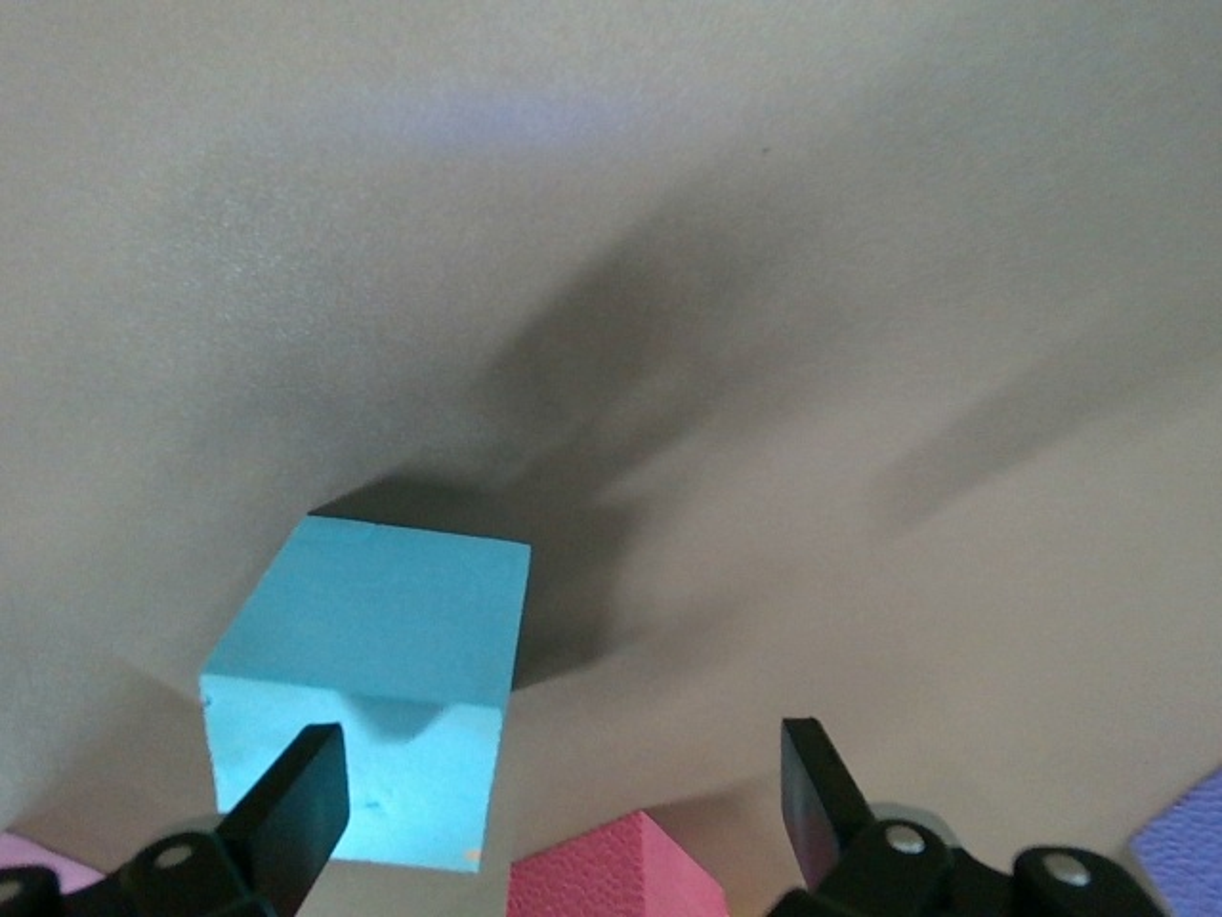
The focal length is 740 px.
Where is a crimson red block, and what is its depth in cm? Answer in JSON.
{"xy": [613, 870], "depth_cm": 24.8}
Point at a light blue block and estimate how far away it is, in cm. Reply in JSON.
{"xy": [375, 690], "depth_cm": 15.3}
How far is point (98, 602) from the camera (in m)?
0.21
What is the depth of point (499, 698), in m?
0.16
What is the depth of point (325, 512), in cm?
19.8
